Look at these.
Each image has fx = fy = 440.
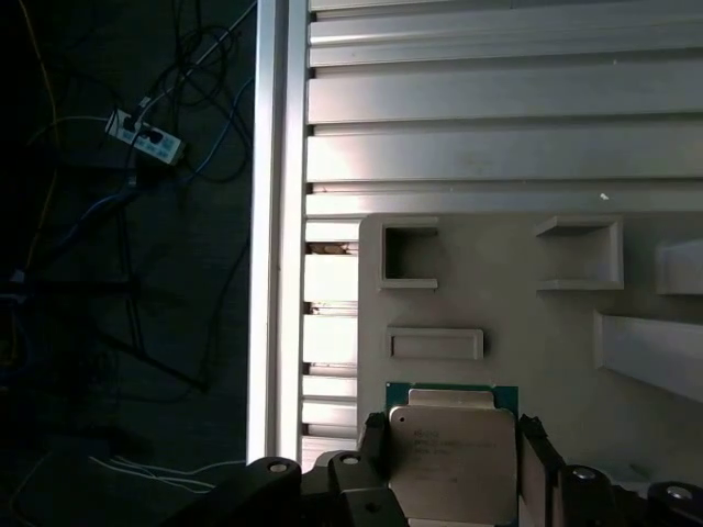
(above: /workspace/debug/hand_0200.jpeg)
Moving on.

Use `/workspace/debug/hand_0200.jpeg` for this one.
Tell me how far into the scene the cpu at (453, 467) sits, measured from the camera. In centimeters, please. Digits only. 14.5
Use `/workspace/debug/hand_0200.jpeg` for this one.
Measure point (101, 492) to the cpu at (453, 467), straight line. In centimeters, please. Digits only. 136.5
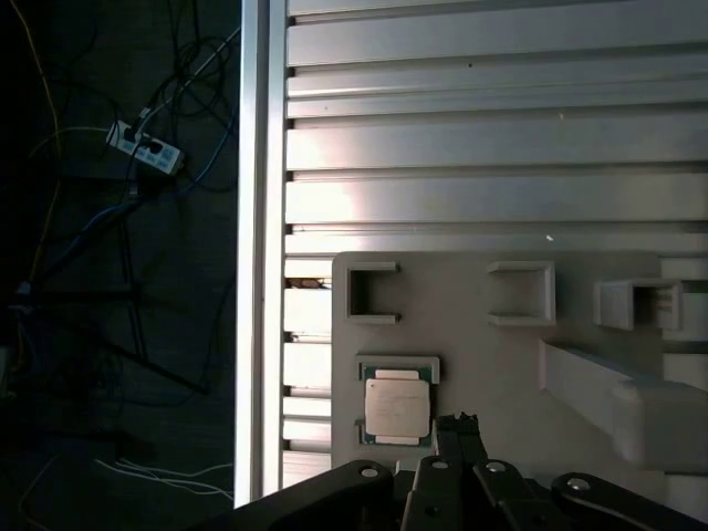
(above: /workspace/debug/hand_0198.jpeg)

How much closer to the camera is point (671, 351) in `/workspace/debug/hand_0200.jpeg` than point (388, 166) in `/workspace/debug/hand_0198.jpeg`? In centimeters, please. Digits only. 13.4
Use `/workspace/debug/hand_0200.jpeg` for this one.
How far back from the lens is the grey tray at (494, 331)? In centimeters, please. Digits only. 26.3
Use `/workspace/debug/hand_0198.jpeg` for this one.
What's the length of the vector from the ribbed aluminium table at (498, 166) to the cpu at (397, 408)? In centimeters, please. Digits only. 17.8
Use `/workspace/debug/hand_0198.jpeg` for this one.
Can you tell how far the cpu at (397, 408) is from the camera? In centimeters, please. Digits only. 28.7
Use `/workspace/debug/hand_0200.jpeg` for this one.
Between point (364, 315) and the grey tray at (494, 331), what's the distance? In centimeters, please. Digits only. 8.0
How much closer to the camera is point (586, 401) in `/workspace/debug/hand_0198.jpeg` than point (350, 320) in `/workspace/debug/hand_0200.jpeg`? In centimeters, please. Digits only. 7.4
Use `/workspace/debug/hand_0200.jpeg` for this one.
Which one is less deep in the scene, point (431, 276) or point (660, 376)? point (660, 376)
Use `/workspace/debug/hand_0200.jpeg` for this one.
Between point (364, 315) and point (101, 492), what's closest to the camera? point (364, 315)
